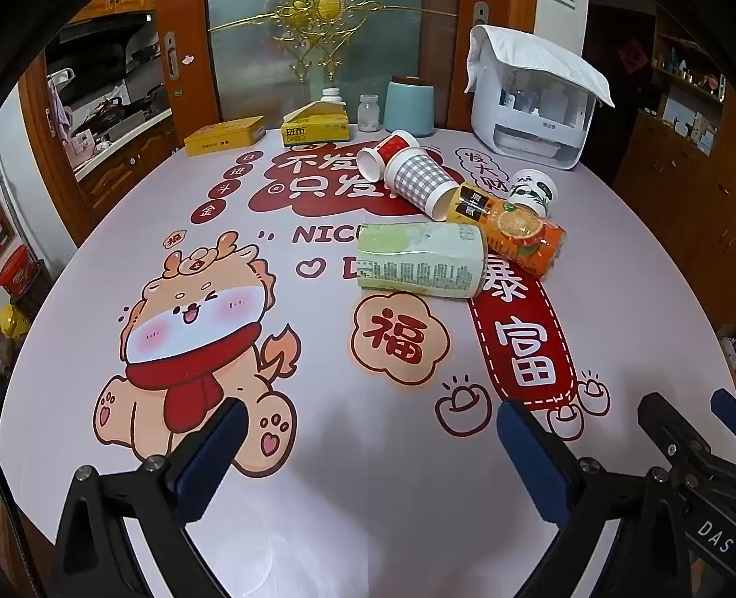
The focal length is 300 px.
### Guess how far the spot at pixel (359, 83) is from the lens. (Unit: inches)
23.7 in.

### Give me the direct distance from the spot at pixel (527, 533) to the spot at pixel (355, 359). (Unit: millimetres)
191 mm.

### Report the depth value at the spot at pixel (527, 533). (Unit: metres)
0.133 m.

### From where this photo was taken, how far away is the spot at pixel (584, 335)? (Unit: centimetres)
24.4 cm.

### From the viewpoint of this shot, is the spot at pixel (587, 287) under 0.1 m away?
No.

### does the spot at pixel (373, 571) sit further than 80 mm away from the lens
Yes.

